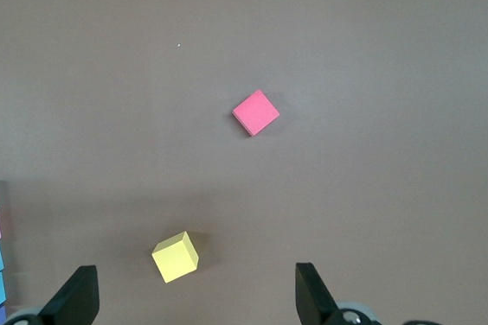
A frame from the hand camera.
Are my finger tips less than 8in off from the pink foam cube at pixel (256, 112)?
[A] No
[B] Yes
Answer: A
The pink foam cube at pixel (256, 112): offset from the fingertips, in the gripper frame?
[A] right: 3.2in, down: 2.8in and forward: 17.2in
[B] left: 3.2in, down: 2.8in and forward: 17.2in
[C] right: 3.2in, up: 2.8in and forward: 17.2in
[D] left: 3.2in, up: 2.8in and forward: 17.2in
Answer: C
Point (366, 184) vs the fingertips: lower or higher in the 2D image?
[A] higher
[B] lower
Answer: A
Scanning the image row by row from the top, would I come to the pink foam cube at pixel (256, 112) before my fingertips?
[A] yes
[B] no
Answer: A
